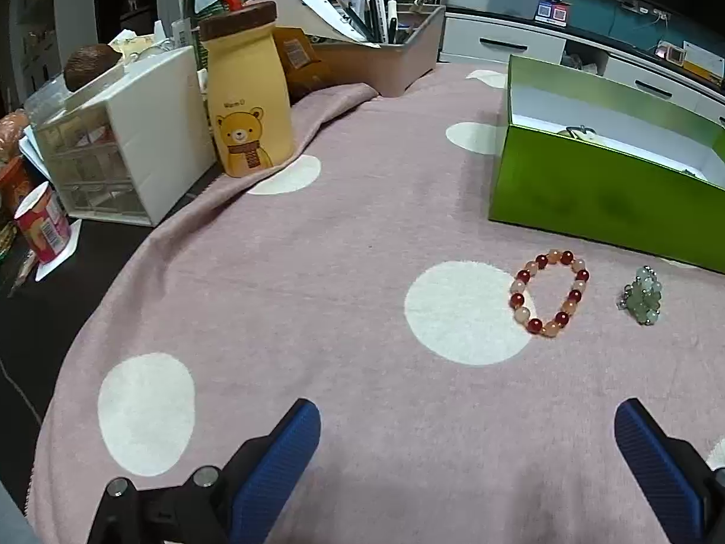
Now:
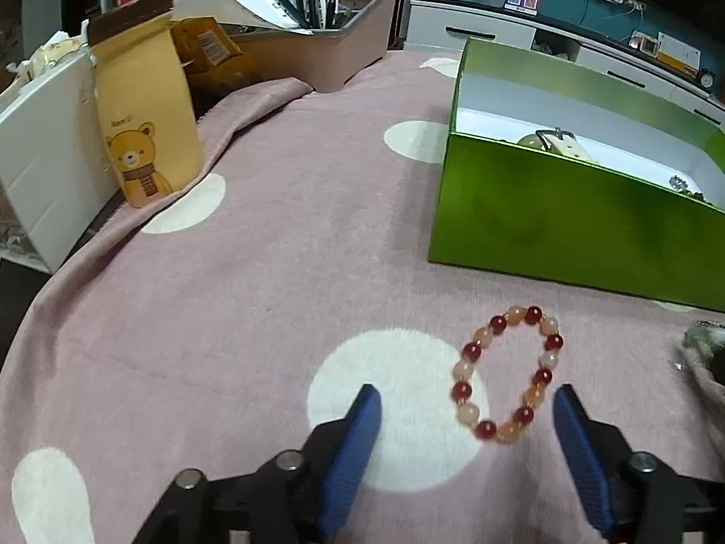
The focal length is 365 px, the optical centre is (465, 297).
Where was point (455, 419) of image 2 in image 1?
[512, 319]
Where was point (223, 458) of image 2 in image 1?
[335, 345]
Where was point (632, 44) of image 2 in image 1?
[659, 54]
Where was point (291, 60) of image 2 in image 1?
[360, 69]
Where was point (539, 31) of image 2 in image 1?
[568, 42]
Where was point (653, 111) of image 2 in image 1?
[665, 114]
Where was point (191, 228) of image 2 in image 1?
[295, 192]
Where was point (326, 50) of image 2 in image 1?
[391, 62]
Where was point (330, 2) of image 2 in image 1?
[392, 20]
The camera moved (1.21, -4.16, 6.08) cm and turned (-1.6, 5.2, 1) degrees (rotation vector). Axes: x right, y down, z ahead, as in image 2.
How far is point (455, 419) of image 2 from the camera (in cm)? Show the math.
In image 1: (512, 319)
Lens distortion: small
Corrected for the turn = (512, 319) rotated by (1.6, -5.2, -1) degrees = (479, 308)
Disparity in y = 308 - 419 = -111 px
Pixels from centre = 308 - 297 = 11 px
Depth = (focal length × move down - pixels from centre × move ahead) / disparity = (365 × (-4.16) - 11 × 6.08) / (-111) = (-1518.4 - 66.88) / (-111) = -1585.28 / (-111) = 14.3 cm
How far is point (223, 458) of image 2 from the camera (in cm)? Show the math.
In image 1: (335, 345)
Lens distortion: too large to triangulate
Depth ≈ 10.5 cm
